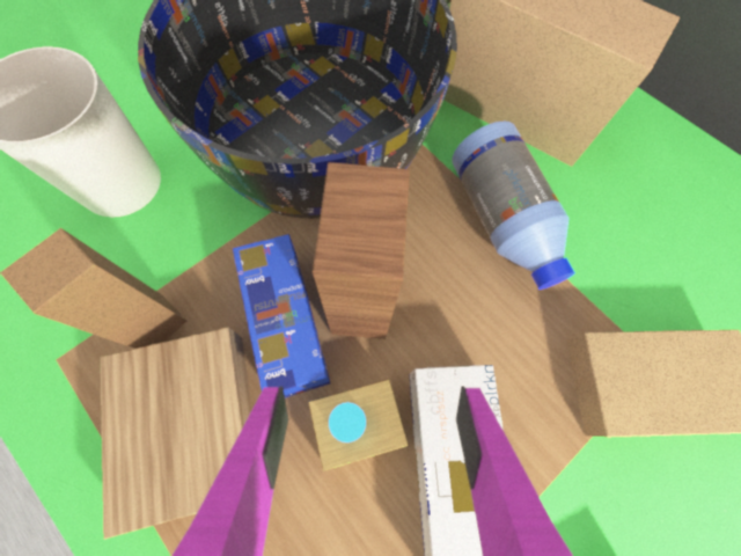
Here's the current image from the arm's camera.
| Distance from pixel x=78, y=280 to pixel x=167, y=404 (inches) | 4.1 |
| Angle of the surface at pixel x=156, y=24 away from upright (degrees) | 2 |
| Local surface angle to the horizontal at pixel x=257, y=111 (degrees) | 0 |
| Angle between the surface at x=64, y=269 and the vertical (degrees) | 90 |
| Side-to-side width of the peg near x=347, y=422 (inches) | 0.9 |
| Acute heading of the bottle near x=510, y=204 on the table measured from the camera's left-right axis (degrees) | 70 |
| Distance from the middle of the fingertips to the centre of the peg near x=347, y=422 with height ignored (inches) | 0.5 |
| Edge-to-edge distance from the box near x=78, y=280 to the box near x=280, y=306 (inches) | 2.2 |
